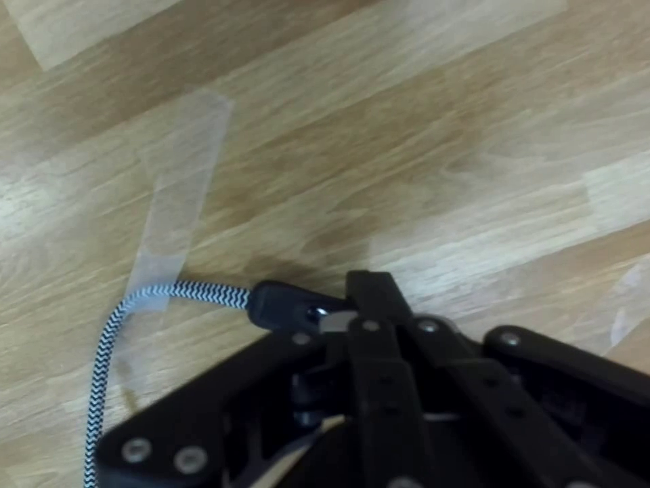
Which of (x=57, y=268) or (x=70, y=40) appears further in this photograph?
(x=57, y=268)

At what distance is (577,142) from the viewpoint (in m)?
0.172

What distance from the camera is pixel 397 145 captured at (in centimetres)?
17.1

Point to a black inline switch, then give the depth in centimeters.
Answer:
[279, 307], 17.5 centimeters

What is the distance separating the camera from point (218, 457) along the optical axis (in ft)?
0.278

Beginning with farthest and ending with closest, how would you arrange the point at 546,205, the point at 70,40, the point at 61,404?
the point at 61,404
the point at 546,205
the point at 70,40

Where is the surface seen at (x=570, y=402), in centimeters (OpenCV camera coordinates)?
(5.5, 3.5, 11.6)

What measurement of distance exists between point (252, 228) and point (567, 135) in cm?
11.0

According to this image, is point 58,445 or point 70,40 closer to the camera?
point 70,40

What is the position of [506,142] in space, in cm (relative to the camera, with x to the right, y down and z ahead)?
(6.0, -3.4, 17.1)

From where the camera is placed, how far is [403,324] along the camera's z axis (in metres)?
0.132

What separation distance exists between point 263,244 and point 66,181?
0.075m

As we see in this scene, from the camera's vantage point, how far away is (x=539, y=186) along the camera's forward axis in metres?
0.177

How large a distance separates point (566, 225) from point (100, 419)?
189 mm

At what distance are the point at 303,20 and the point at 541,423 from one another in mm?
130

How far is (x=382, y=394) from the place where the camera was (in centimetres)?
9.5

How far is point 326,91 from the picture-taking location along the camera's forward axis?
164 millimetres

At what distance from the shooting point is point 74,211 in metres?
0.177
